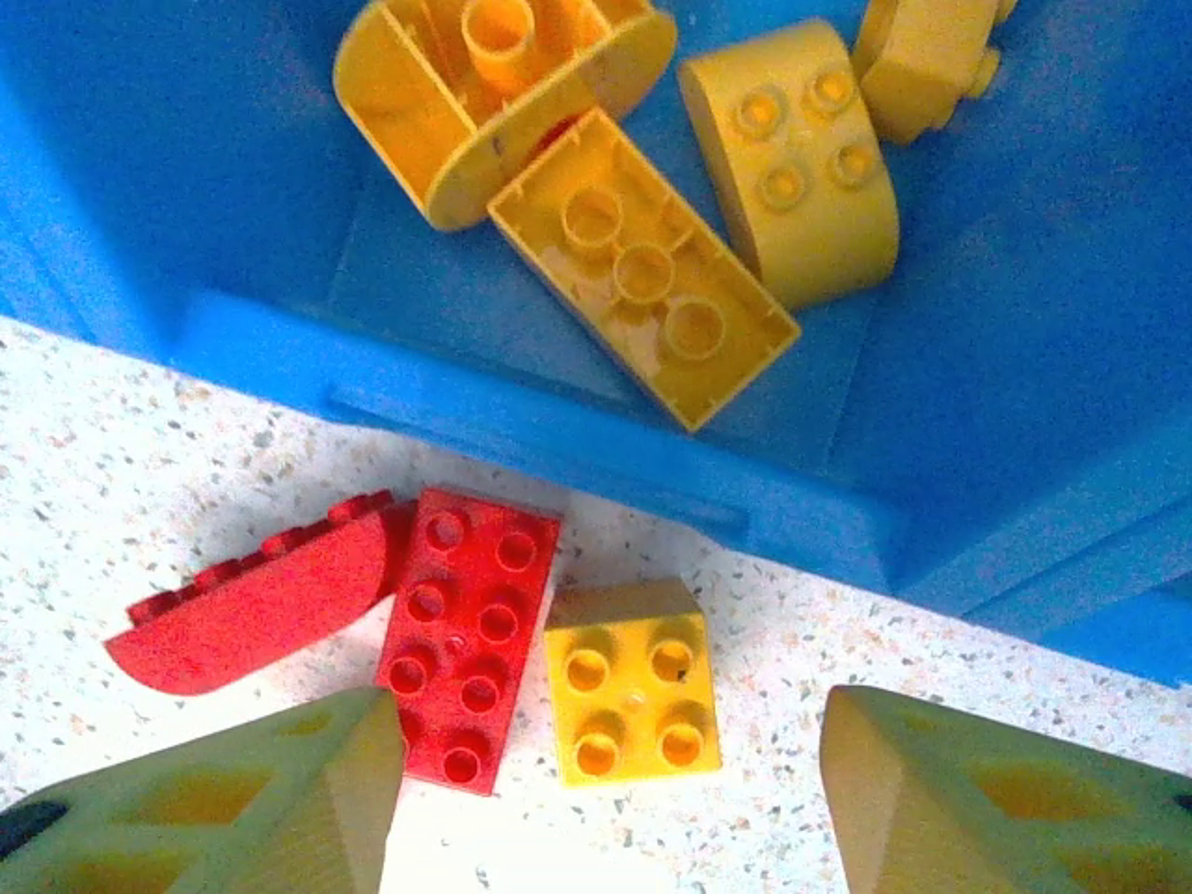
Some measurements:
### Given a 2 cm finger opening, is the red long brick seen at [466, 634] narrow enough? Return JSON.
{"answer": false}

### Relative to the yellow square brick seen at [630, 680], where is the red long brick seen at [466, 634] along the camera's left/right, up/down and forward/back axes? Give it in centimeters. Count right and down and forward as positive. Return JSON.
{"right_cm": -3.5, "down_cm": -0.4, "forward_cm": 1.9}

